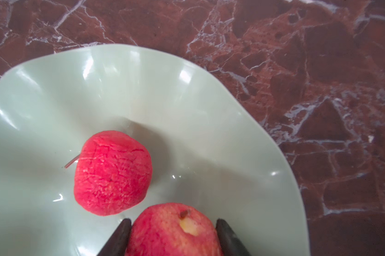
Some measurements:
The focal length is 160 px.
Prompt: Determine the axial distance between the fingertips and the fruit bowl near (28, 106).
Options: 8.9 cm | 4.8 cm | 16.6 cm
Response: 4.8 cm

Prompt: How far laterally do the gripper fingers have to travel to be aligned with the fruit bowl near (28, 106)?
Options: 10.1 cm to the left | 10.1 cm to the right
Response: 10.1 cm to the left

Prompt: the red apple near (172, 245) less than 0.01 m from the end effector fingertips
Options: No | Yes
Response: No

